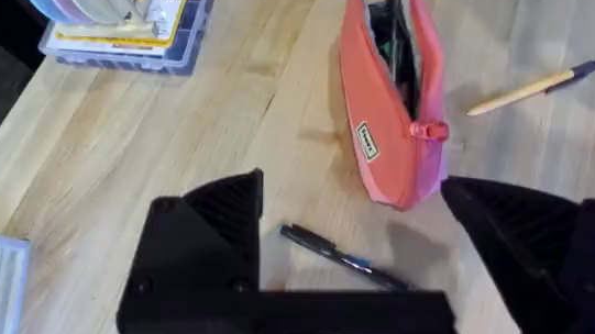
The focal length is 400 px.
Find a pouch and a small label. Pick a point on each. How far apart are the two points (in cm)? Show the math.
Pouch: at (394, 132), depth ≈ 34.1 cm
Small label: at (370, 148), depth ≈ 38.4 cm
Gap in the image plane ≈ 1.7 cm
Depth gap = 38.4 − 34.1 = 4.3 cm
Total distance = √(gap in the image plane² + depth gap²) = √(1.7² + 4.3²) = 4.6 cm
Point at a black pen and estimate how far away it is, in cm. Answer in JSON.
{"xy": [301, 235], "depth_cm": 39.3}
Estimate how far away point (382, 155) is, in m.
0.366
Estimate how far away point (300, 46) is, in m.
0.483
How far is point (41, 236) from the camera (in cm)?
44.2
